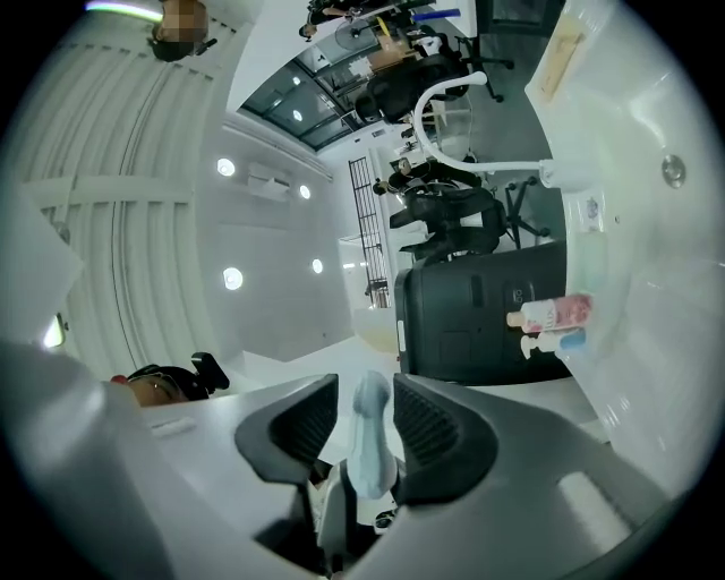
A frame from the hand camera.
For this image, determine the depth of the spot at (499,275).
(A) 0.4 feet
(B) 0.8 feet
(C) 1.8 feet
(D) 0.2 feet
-> C
Depth comparison between the spot at (373,134) and the spot at (318,169): which is farther?
(A) the spot at (318,169)
(B) the spot at (373,134)
-> A
Which is the far one, the spot at (459,207) or the spot at (370,301)?
(A) the spot at (459,207)
(B) the spot at (370,301)
-> B
